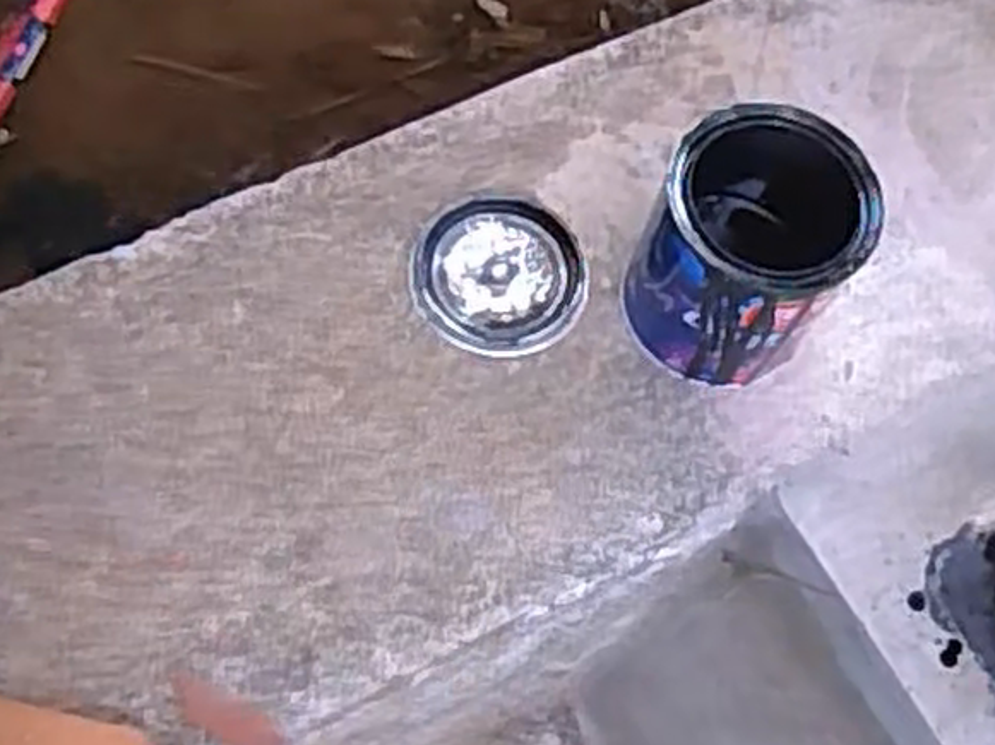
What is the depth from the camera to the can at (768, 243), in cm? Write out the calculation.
Opposite edges: (834, 125), (645, 352)
True span parallel to the image plane ≈ 16.1 cm
Apparent span = √((834 − 645)² + (352 − 125)²) = 295 px
Focal length ≈ 1260 px
Distance from the camera = focal length × true span ÷ apparent span = 1260 × 16.1 ÷ 295 = 68.8 cm
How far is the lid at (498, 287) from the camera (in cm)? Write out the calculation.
Opposite edges: (408, 280), (589, 280)
True span parallel to the image plane ≈ 10.6 cm
Apparent span = 589 − 408 = 181 px
Distance from the camera = focal length × true span ÷ apparent span = 1260 × 10.6 ÷ 181 = 73.8 cm
